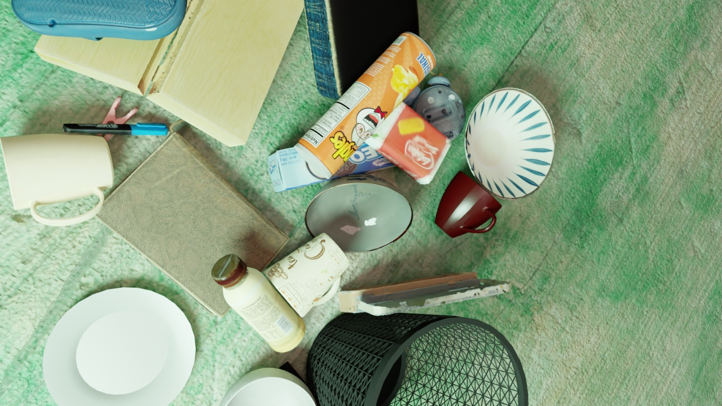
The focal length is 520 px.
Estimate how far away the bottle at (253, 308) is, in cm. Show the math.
Edge pixels: (217, 261), (299, 343)
True size across the view: about 15.2 cm
Size in the image = sqrt((299 - 217)^2 + (343 - 261)^2) = 116 px
Depth = focal length * true size / size in the image = 520 * 15.2 / 116 = 68.1 cm
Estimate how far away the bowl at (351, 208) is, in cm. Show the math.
Edge pixels: (305, 213), (412, 213)
True size across the view: about 15.3 cm
Size in the image = 412 - 305 = 107 px
Depth = focal length * true size / size in the image = 520 * 15.3 / 107 = 74.4 cm
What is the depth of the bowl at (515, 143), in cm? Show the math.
Edge pixels: (511, 87), (511, 199)
True size across the view: about 18.2 cm
Size in the image = 199 - 87 = 112 px
Depth = focal length * true size / size in the image = 520 * 18.2 / 112 = 84.5 cm
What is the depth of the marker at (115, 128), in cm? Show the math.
Edge pixels: (63, 129), (168, 129)
True size across the view: about 12.8 cm
Size in the image = 168 - 63 = 105 px
Depth = focal length * true size / size in the image = 520 * 12.8 / 105 = 63.4 cm
